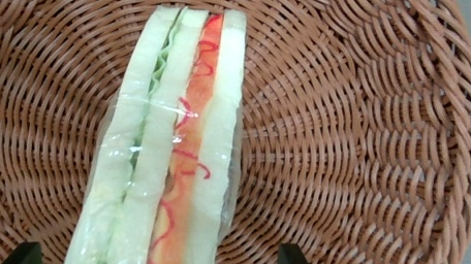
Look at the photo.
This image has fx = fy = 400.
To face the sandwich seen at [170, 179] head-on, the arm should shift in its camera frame up.
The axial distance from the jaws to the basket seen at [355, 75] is 6.9cm.
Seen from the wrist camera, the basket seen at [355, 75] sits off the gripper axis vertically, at 6.7cm up.
